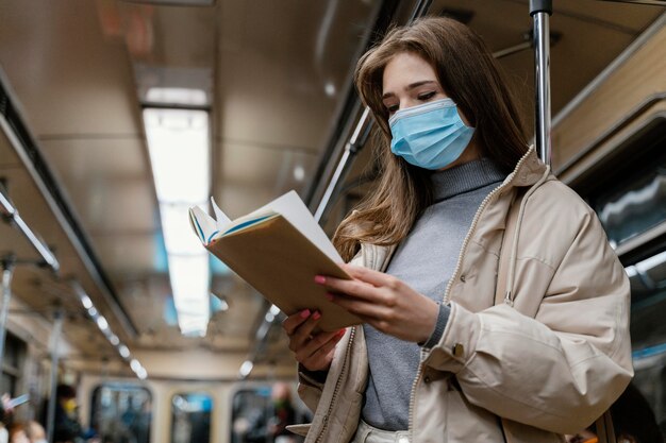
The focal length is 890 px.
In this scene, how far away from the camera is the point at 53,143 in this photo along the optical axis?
6.59 metres

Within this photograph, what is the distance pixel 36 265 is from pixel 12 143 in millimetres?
3321

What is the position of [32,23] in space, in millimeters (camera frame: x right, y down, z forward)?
(-1622, -1068, 4816)

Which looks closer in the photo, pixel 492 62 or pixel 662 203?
pixel 492 62

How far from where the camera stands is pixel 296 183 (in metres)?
7.36

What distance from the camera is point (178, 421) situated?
19922 mm

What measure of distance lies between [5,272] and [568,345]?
8.28m

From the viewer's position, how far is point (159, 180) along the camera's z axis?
7.14 metres

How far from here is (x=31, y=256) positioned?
29.9 feet

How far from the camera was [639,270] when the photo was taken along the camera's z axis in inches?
160

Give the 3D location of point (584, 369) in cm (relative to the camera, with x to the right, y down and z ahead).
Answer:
(41, 24, 145)

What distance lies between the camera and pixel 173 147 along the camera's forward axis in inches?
252

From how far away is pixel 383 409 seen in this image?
5.55 ft

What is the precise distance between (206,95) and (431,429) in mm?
4390

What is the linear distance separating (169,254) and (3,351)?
149 inches

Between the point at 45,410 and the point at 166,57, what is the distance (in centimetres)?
1053

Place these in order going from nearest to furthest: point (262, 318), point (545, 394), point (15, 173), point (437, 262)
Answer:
point (545, 394) < point (437, 262) < point (15, 173) < point (262, 318)

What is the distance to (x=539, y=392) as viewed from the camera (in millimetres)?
1438

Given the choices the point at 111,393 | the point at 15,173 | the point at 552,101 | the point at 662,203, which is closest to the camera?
the point at 662,203

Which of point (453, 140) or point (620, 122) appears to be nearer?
point (453, 140)

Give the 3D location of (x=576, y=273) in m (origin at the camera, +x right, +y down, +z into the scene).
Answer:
(0.42, 0.09, 1.55)

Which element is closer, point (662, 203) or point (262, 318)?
point (662, 203)

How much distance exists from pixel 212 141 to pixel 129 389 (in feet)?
49.3
